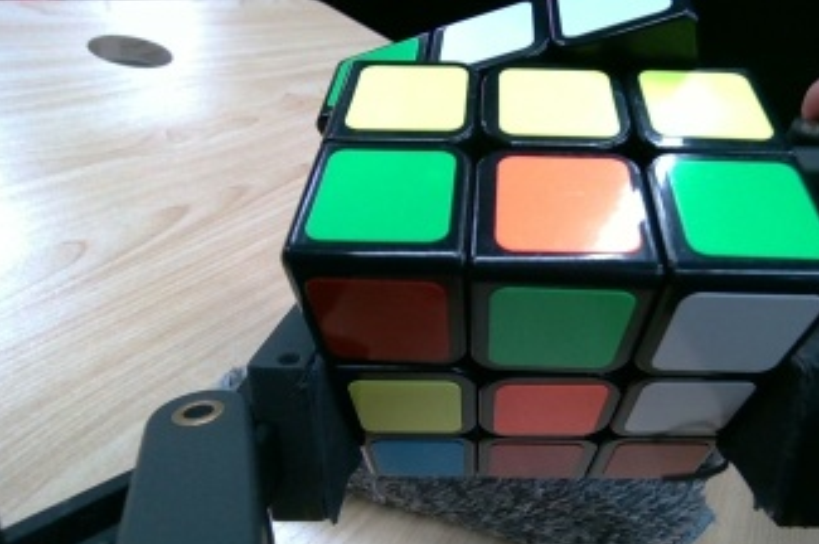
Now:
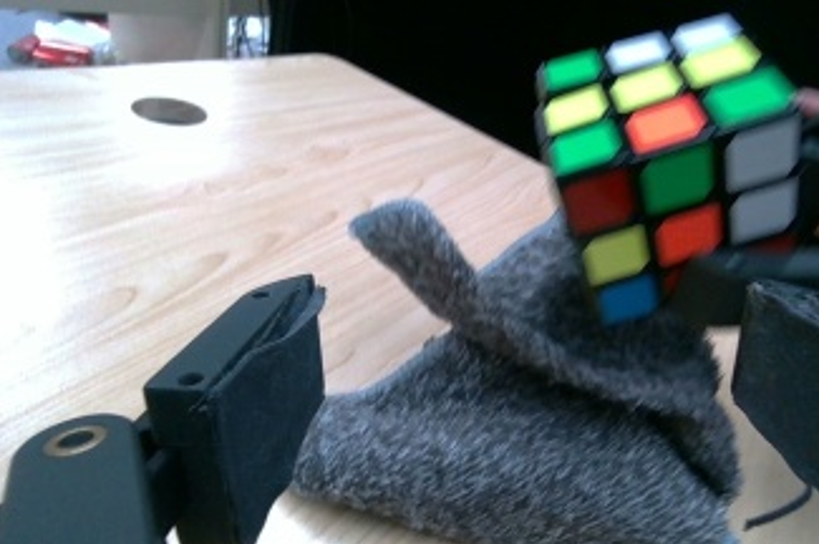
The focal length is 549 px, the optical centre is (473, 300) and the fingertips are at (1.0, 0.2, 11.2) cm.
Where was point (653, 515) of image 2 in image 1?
[626, 491]
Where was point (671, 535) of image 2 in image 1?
[644, 512]
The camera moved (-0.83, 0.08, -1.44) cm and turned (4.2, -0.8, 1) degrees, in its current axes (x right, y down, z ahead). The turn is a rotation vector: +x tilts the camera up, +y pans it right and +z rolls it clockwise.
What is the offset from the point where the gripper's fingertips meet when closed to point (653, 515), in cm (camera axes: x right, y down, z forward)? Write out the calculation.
In image 1: (626, 491)
Lens distortion: small
With the camera's turn undone = (626, 491) rotated by (-4.2, 0.8, -1) degrees = (643, 535)
Parallax in y = 535 - 515 = 20 px
Pixels from centre = 535 - 300 = 235 px
Depth = (focal length × move down - pixels from centre × move ahead) / parallax = (549 × 0.08 - 235 × (-1.44)) / 20 = (43.92 - (-338.4)) / 20 = 382.32 / 20 = 19.1 cm
Right of the camera = (x - centre x) × depth / focal length = (653 - 473) × 19.1 / 549 = 6.3 cm
Down from the camera = (y - centre y) × depth / focal length = (515 - 300) × 19.1 / 549 = 7.5 cm
Offset = (right, down, depth) - fingertips = (6.3, 7.5, 19.1) - (1.0, 0.2, 11.2) = (5.3, 7.3, 7.9) cm
Would closing now pinch that exact spot? no
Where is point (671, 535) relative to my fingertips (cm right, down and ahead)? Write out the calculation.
In image 1: (644, 512)
Lens distortion: small
With the camera's turn undone = (644, 512) rotated by (-4.2, 0.8, -1) degrees = (662, 558)
Parallax in y = 558 - 535 = 23 px
Pixels from centre = 558 - 300 = 258 px
Depth = (focal length × move down - pixels from centre × move ahead) / parallax = (549 × 0.08 - 258 × (-1.44)) / 23 = (43.92 - (-371.52)) / 23 = 415.44 / 23 = 18.1 cm
Right of the camera = (x - centre x) × depth / focal length = (671 - 473) × 18.1 / 549 = 6.5 cm
Down from the camera = (y - centre y) × depth / focal length = (535 - 300) × 18.1 / 549 = 7.7 cm
Offset = (right, down, depth) - fingertips = (6.5, 7.7, 18.1) - (1.0, 0.2, 11.2) = (5.5, 7.5, 6.9) cm
Would closing now pinch that exact spot? no
